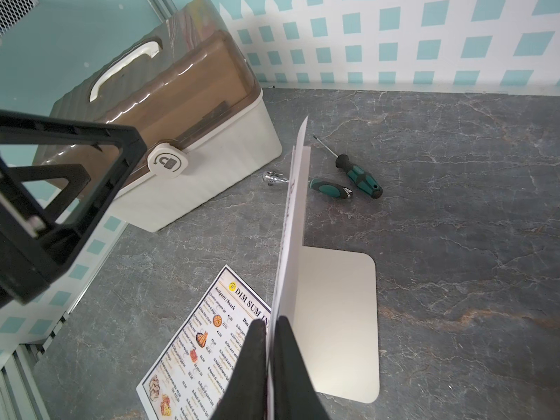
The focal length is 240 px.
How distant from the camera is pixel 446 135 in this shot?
361mm

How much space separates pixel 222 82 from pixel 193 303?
31.3 centimetres

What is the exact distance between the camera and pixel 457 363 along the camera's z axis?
252 mm

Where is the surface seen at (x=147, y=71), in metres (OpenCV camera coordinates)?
(-0.175, -0.170, 0.296)

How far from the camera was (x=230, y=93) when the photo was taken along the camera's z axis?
1.025ft

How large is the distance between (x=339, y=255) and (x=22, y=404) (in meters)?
0.601

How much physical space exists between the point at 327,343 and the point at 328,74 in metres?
0.478

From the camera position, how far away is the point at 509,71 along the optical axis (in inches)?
14.75

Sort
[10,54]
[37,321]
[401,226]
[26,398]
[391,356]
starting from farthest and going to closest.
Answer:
[37,321] → [26,398] → [10,54] → [401,226] → [391,356]

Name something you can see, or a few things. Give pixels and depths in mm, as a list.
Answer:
- upright menu holder (338, 319): 301 mm

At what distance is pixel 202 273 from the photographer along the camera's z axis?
15.67 inches

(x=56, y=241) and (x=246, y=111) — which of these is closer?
(x=56, y=241)

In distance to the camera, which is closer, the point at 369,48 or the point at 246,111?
the point at 246,111

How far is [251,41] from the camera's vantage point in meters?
0.520

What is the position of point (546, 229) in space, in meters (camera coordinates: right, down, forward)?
(0.294, 0.020, 0.275)

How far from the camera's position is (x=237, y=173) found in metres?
0.436

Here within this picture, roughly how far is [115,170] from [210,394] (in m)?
0.112

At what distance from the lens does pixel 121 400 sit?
349mm
